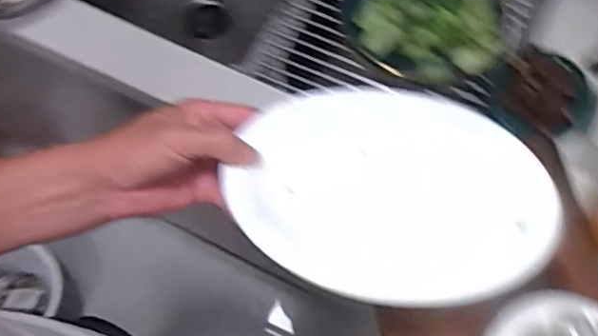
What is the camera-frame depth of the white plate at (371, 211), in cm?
44.8
